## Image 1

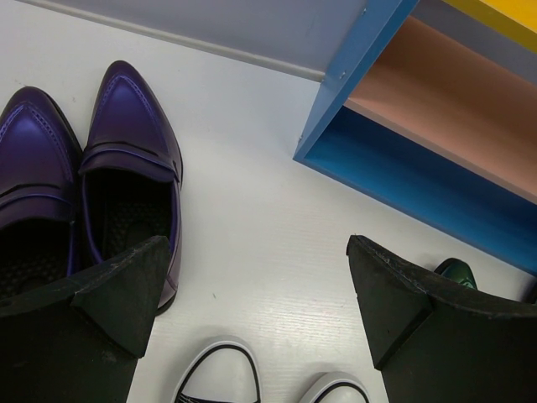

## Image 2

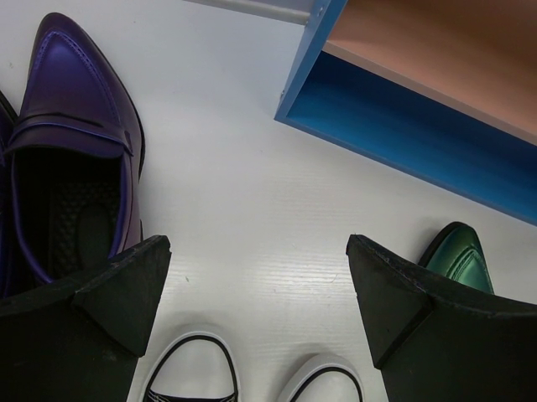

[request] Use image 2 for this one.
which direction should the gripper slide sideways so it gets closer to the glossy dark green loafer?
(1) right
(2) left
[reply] (1) right
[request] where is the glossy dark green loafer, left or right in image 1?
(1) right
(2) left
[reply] (1) right
